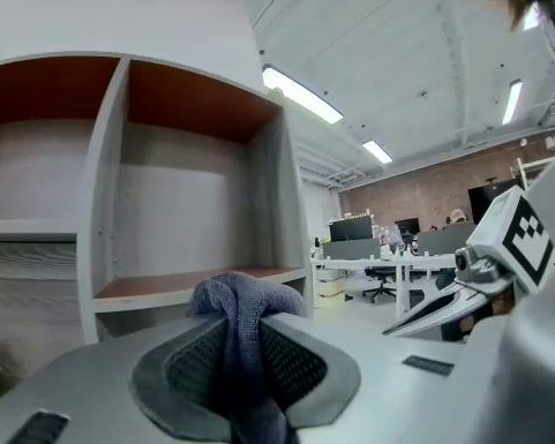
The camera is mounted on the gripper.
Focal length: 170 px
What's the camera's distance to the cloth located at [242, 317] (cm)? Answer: 8.9
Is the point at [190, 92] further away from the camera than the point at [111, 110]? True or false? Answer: true
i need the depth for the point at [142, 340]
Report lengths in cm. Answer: 5.1
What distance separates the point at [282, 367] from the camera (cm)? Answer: 7.4
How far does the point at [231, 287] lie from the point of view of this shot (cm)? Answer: 9.7
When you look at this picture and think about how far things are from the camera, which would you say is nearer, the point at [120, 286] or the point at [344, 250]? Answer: point at [120, 286]
